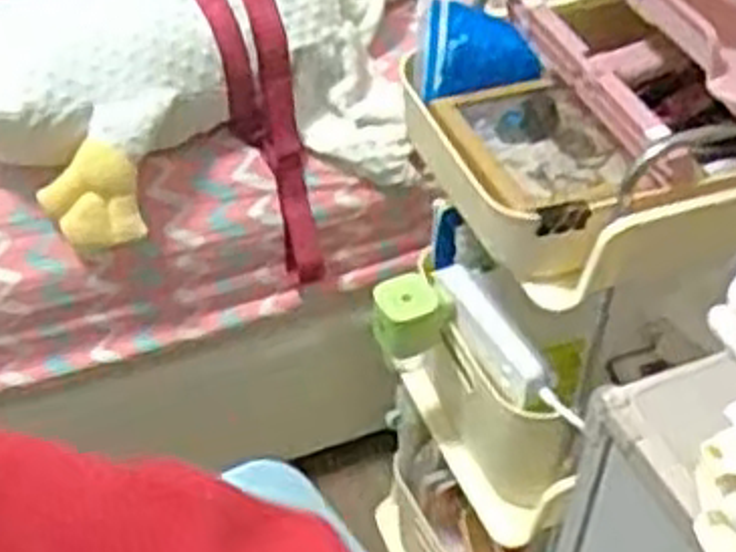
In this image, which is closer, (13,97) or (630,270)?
(630,270)

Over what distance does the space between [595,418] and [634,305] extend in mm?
448

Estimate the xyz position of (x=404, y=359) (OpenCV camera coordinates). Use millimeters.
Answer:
(34, 80, 1178)

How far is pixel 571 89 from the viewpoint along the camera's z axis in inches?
42.41

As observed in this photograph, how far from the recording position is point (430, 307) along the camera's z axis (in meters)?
1.180

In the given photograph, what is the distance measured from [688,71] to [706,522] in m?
0.482

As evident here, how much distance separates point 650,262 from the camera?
3.176 ft

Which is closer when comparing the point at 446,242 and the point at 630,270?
the point at 630,270

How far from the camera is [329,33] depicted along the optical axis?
139.6cm

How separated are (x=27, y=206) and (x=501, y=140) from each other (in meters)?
0.526

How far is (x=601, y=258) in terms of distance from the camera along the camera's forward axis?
95.4cm

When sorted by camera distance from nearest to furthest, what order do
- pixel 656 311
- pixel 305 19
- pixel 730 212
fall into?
pixel 730 212 < pixel 656 311 < pixel 305 19

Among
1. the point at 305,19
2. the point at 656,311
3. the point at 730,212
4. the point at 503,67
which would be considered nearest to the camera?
the point at 730,212

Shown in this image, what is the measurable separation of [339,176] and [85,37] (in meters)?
0.331

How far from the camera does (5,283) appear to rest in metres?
1.275

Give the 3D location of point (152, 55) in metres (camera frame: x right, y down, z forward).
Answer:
(-0.231, -0.236, 1.282)

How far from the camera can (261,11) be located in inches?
53.87

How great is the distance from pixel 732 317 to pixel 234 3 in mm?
796

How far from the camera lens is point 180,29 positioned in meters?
1.296

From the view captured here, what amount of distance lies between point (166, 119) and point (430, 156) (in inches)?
12.48

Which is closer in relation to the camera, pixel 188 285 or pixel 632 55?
pixel 632 55

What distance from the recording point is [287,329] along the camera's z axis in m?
1.428

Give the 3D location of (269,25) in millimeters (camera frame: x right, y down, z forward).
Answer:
(-112, -286, 1367)
